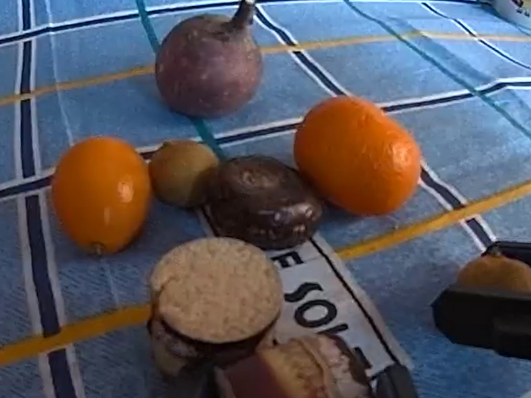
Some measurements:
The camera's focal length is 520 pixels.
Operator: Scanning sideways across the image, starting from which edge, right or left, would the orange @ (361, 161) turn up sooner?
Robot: Right.
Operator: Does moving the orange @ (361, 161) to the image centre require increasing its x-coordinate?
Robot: No.
